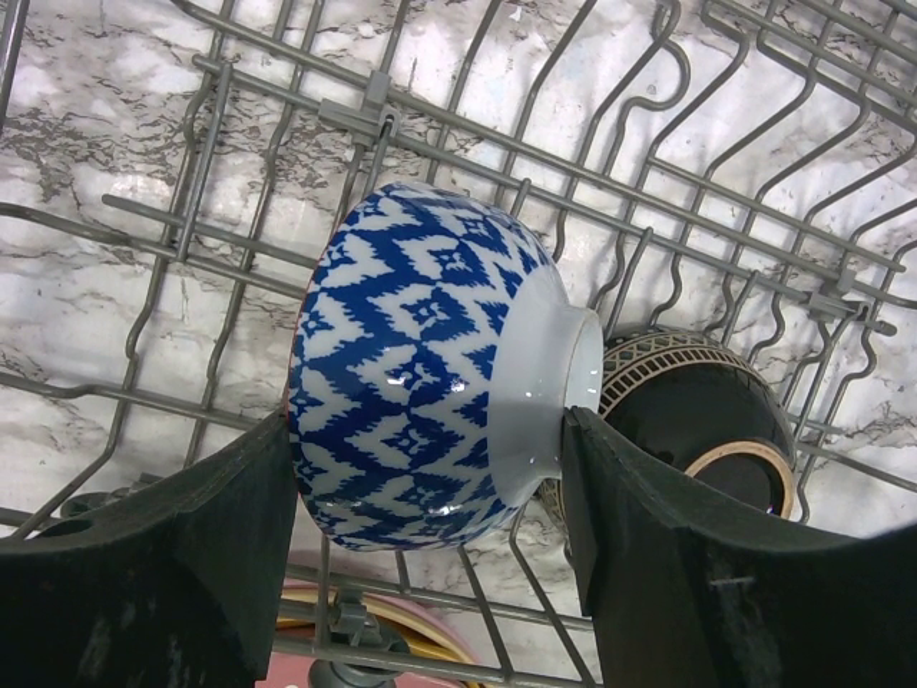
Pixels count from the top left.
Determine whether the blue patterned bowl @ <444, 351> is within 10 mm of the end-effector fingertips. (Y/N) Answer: N
